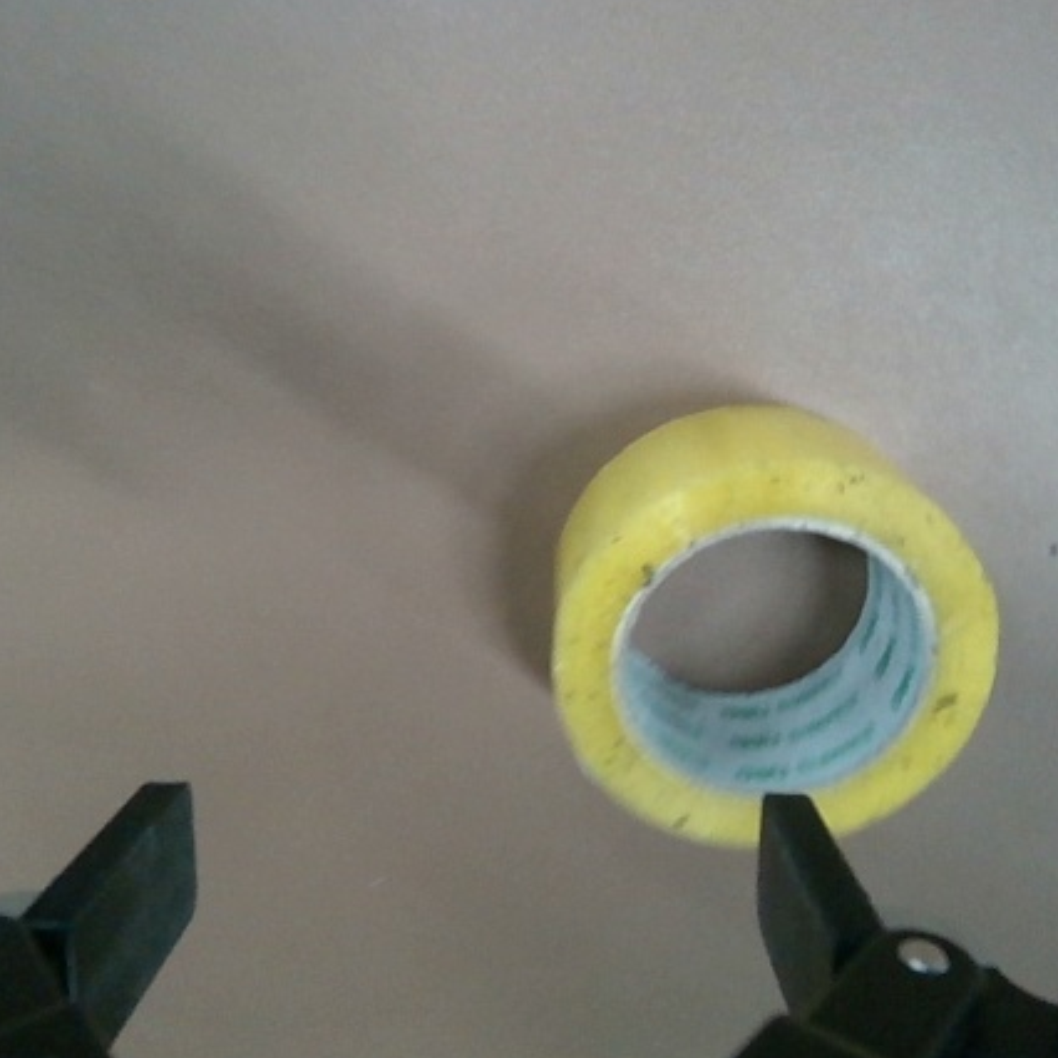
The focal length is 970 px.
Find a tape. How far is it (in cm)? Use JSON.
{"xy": [855, 736], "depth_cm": 25.5}
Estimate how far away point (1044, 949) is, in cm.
32.2
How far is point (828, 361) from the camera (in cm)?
25.9
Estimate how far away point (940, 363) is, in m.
0.258
